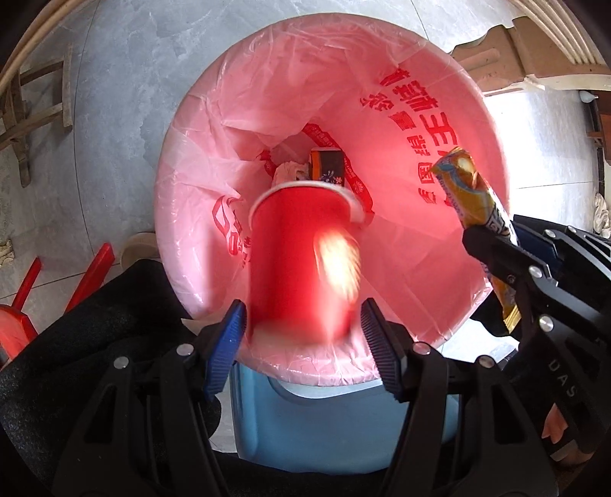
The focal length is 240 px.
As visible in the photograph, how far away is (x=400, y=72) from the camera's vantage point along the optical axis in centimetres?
12.8

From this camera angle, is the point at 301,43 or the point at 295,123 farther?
the point at 295,123

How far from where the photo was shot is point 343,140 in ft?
0.98

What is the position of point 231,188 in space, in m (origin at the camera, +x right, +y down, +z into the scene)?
(-0.062, -0.048, 0.187)

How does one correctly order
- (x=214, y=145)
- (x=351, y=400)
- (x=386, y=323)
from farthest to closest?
(x=351, y=400), (x=214, y=145), (x=386, y=323)

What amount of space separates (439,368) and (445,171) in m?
0.09

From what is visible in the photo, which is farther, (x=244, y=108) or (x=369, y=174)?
(x=369, y=174)

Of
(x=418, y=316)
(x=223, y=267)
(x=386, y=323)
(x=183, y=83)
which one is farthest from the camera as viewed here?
(x=183, y=83)

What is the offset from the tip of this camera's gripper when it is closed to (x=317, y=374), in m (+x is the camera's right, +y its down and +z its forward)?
(0.009, 0.057, 0.020)

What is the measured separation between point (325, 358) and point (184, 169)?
157mm

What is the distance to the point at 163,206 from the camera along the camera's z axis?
0.334 feet

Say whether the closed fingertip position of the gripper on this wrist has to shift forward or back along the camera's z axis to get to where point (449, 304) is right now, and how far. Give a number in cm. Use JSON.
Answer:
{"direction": "forward", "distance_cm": 4.2}

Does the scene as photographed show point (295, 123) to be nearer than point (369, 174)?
Yes

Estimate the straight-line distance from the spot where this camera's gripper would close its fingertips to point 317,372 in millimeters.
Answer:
60

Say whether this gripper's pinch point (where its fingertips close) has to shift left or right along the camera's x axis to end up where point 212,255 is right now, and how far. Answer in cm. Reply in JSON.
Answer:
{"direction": "left", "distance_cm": 6.2}

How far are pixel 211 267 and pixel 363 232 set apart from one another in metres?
0.26

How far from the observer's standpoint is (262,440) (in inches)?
7.65

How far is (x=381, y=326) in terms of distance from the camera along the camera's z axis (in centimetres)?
8.9

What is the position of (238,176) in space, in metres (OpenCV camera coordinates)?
(-0.060, -0.061, 0.195)

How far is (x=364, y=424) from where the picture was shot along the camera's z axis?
0.21m

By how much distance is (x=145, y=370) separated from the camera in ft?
0.21

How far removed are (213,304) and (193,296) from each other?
1.5cm

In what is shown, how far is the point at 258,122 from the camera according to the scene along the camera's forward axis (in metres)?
0.17

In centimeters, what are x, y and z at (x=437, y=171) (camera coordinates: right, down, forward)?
(6.6, -3.7, 10.0)

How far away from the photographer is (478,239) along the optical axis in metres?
0.10

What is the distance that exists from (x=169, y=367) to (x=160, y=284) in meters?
0.17
